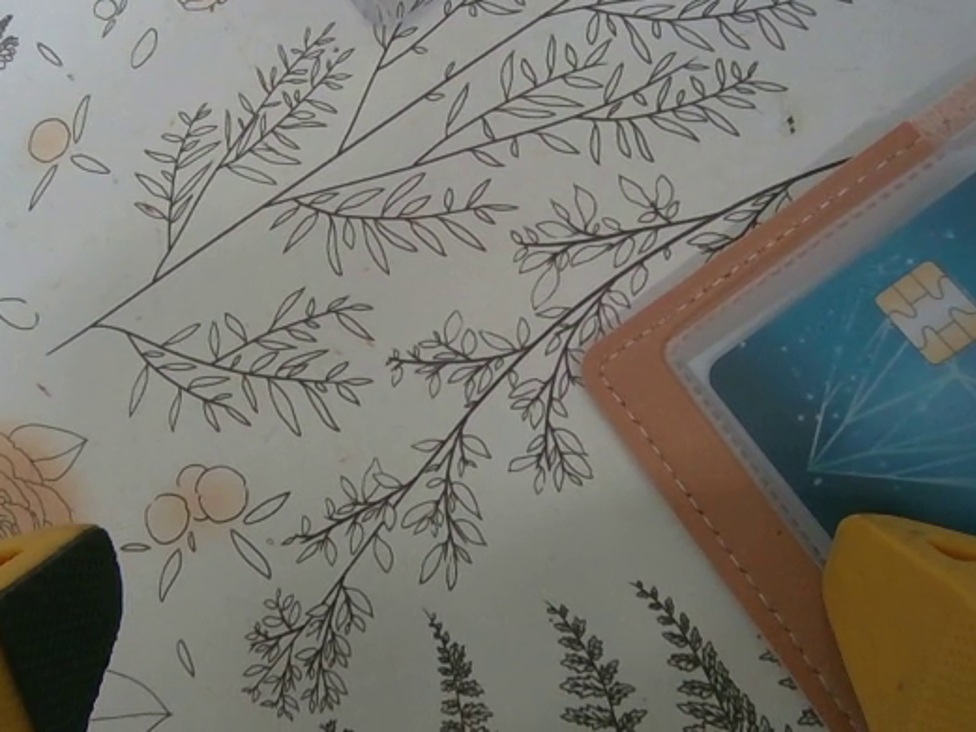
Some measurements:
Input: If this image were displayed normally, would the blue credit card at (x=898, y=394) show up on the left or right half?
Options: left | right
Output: right
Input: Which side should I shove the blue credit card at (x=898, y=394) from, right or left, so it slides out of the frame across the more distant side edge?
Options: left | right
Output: right
